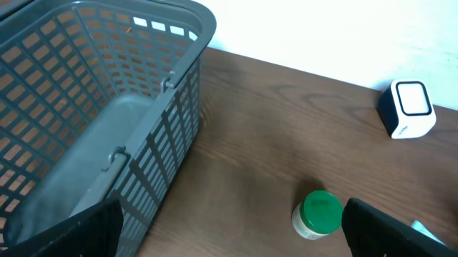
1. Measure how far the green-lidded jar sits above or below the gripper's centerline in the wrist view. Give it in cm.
down 21.6
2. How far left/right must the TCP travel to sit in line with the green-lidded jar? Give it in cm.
right 14.0
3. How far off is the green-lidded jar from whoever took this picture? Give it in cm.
37.4
